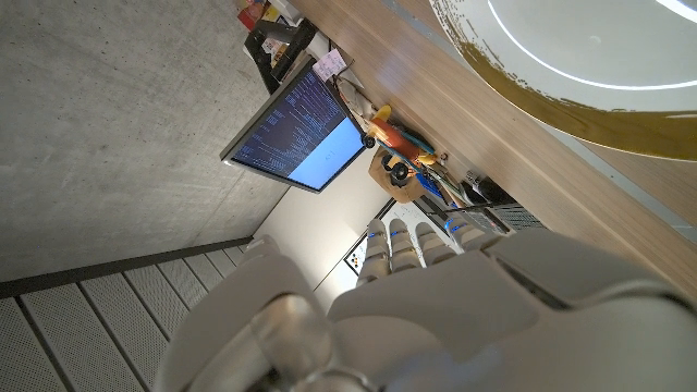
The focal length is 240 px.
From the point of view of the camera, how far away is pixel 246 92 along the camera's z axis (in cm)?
132.0

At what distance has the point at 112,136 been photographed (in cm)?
98.4

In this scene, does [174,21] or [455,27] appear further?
[174,21]

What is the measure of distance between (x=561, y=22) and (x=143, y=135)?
1411 millimetres

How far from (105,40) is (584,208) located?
4.271ft

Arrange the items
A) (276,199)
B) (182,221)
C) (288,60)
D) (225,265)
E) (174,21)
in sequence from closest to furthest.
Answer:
(288,60) < (174,21) < (182,221) < (225,265) < (276,199)

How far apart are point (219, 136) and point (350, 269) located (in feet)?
4.958

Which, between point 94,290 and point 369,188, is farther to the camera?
point 369,188

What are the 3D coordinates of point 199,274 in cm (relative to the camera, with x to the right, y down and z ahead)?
(-112.9, 46.3, 181.9)

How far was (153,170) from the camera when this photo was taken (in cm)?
122.0

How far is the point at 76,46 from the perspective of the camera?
747 mm

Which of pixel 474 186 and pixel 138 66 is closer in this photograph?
pixel 474 186

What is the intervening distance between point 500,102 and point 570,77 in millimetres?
98

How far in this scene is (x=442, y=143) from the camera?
669 mm

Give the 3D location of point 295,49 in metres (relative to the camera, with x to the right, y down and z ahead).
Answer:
(-0.153, -0.412, 0.682)

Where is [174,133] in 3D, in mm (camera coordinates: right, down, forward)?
(-852, -334, 1176)

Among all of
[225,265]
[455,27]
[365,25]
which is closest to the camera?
[455,27]

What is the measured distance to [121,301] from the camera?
4.304 feet

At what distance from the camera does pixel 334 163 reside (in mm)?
1130

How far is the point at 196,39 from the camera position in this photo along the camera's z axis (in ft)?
3.212

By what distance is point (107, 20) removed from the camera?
759 millimetres

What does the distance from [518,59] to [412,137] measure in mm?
637

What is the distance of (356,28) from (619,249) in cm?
50.8
